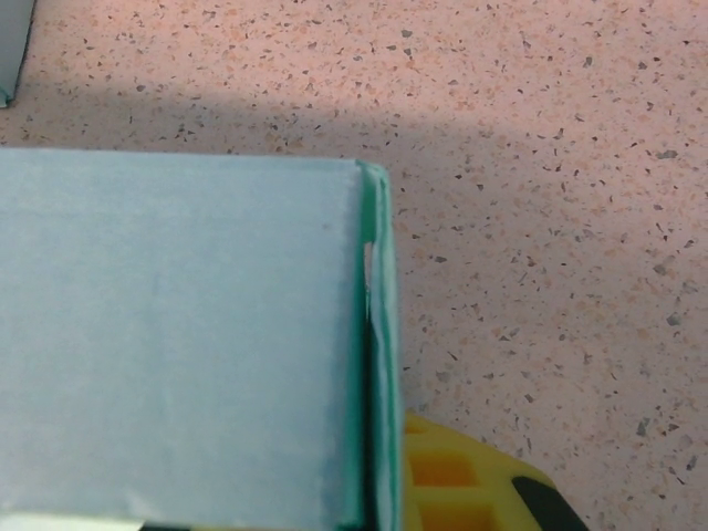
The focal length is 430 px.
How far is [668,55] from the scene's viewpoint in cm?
16.6

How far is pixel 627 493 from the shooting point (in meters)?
0.13

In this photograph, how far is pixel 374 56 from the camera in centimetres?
17.2

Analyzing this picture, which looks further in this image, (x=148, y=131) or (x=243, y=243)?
(x=148, y=131)

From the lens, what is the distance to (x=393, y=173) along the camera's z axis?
15.9 cm

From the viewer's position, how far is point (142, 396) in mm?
54

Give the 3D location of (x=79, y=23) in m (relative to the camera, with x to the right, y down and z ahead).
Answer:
(-0.119, -0.106, 0.184)

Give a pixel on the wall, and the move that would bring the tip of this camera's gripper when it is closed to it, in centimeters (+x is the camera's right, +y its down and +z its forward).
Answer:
(167, 332), offset (-2.7, -2.6, -3.4)

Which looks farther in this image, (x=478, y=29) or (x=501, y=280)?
(x=478, y=29)

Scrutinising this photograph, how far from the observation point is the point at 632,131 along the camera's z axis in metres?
0.16

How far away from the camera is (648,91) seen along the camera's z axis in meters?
0.16

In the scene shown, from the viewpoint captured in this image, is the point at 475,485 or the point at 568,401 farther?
the point at 568,401

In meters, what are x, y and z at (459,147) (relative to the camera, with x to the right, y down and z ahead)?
(0.039, -0.045, 0.160)

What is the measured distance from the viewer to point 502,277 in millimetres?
147

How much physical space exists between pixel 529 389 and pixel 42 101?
21.5cm

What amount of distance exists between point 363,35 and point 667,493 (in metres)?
0.19

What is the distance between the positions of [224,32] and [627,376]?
0.652ft

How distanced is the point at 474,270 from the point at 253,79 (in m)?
0.11
